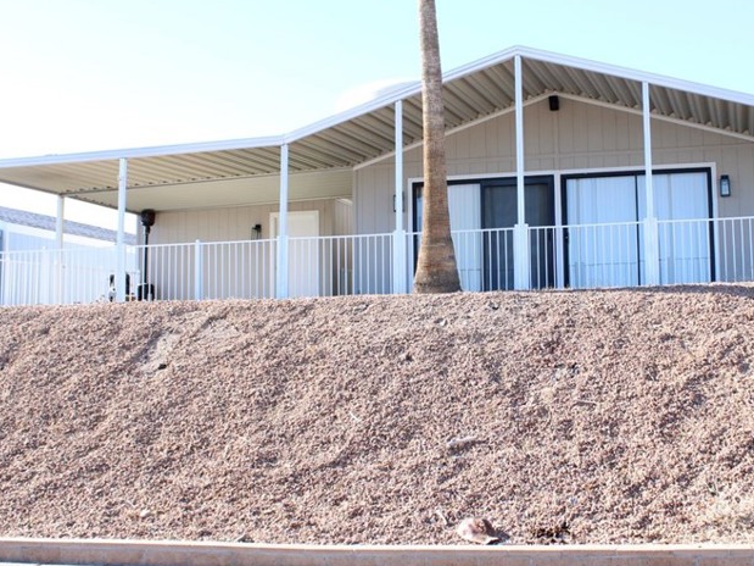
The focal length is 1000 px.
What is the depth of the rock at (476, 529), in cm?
682.0
